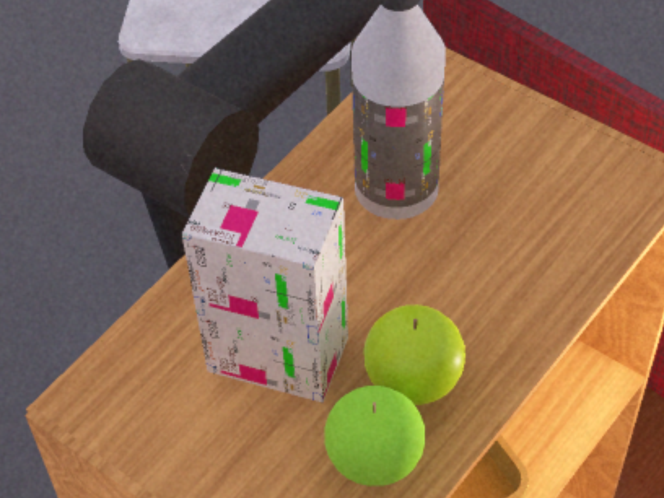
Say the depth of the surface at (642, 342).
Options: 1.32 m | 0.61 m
1.32 m
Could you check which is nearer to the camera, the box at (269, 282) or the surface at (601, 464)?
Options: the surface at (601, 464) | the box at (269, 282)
the box at (269, 282)
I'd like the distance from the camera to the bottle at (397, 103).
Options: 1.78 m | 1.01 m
1.01 m
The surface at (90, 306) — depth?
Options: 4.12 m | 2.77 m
2.77 m
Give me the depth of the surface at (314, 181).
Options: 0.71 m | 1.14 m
1.14 m
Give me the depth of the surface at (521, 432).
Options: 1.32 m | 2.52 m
1.32 m
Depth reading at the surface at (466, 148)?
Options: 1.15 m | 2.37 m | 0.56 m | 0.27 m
1.15 m
